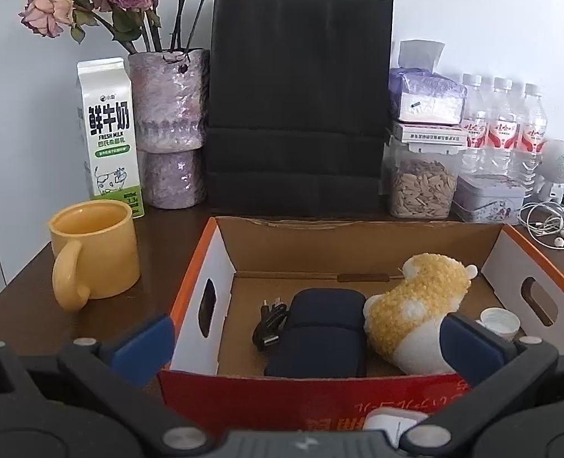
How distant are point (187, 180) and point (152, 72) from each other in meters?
0.173

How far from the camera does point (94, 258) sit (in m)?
0.379

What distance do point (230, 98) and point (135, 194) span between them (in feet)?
0.630

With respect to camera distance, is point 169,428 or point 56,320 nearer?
point 169,428

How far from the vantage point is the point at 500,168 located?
24.96 inches

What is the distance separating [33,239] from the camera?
0.782 metres

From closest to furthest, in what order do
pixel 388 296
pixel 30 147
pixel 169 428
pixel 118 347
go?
1. pixel 169 428
2. pixel 118 347
3. pixel 388 296
4. pixel 30 147

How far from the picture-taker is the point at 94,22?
0.477 metres

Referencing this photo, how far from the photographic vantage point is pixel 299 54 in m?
0.532

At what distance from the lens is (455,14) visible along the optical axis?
582 mm

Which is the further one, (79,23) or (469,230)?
(79,23)

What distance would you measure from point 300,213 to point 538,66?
506 millimetres

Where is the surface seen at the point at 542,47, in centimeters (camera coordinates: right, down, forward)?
(46.4, -32.4, 59.0)

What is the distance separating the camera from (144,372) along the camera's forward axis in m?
0.112

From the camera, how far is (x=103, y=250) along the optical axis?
1.257 ft

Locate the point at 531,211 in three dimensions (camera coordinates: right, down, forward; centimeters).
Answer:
(41.9, -2.7, 61.5)

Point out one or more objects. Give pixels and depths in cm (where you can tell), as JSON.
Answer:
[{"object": "yellow mug", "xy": [96, 248], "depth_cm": 37.7}, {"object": "dark pouch", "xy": [319, 337], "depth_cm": 31.2}, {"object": "counter", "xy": [30, 287], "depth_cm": 41.2}, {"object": "cardboard box", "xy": [506, 254], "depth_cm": 40.6}, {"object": "black cable", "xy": [270, 324]}]

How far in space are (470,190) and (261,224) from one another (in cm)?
35.1
